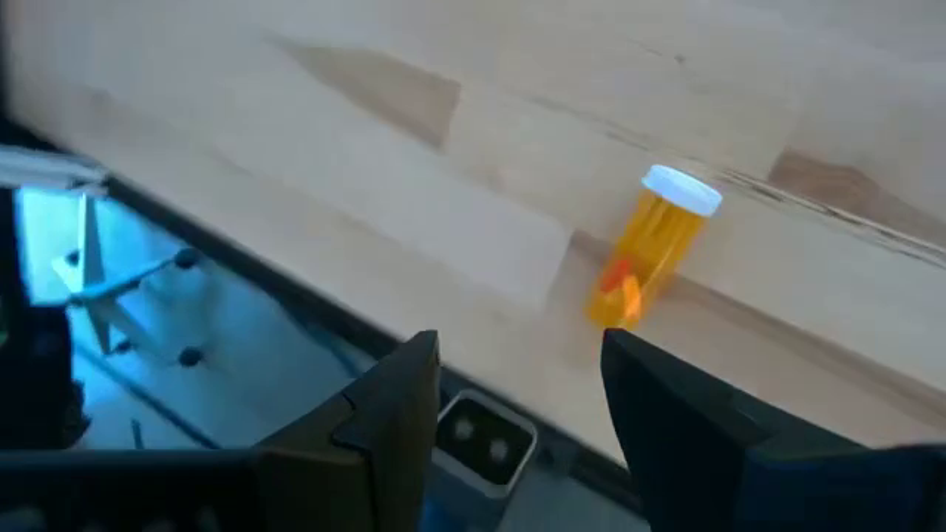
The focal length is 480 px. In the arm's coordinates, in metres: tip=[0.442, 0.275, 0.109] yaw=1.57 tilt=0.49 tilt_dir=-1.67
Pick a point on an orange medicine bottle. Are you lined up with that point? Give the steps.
Orange medicine bottle: at (677, 201)
Where the gripper would land: (620, 248)
Gap right in the picture ≈ 0.020 m
Gap up in the picture ≈ 0.021 m
Picture right, in the arm's axes = (cos(yaw), sin(yaw)) = (cos(1.57), sin(1.57)) = (0.001, 1.000)
Picture up, in the arm's axes = (-sin(yaw), cos(yaw)) = (-1.000, 0.001)
Move = gap right * picture right + gap up * picture up = 0.020 * (0.001, 1.000) + 0.021 * (-1.000, 0.001) = (-0.021, 0.020) m
Target = tip + move = (0.442, 0.275) + (-0.021, 0.020) = (0.421, 0.295) m
Length of the move = sqrt((-0.021)^2 + 0.020^2) = 0.029 m
Lined up (within 0.02 m)? 0.029 >= 0.02, so no
